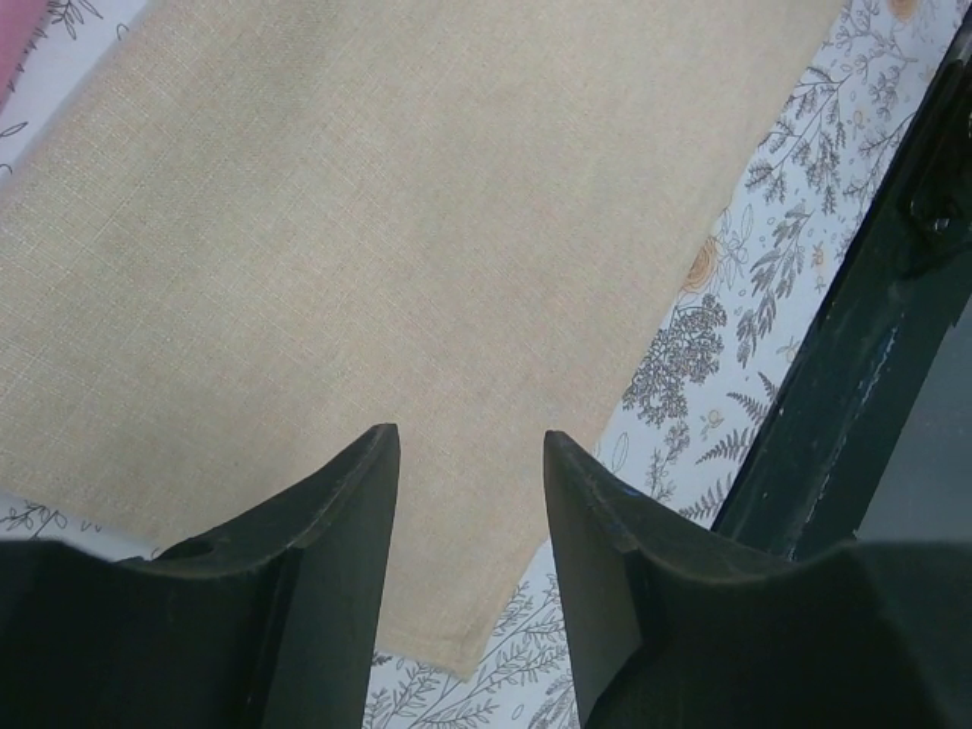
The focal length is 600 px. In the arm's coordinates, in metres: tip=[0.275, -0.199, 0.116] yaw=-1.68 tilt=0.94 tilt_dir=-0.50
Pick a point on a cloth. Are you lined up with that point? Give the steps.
Cloth: pixel (342, 216)
Where the gripper would land if lowered straight down: (356, 407)
Error right in the image ≈ -0.006 m
Error up in the image ≈ 0.074 m
Image right, in the arm's axes = (cos(yaw), sin(yaw)) = (cos(-1.68), sin(-1.68)) = (-0.109, -0.994)
Image up, in the arm's axes = (-sin(yaw), cos(yaw)) = (0.994, -0.109)
Move = error right × image right + error up × image up = -0.006 × (-0.109, -0.994) + 0.074 × (0.994, -0.109) = (0.074, -0.002) m
Target = tip + move = (0.275, -0.199) + (0.074, -0.002) = (0.349, -0.201) m
Distance to move = √(0.074² + (-0.002)²) = 0.074 m
Lined up (within 0.02 m)? 0.074 ≥ 0.02, so no
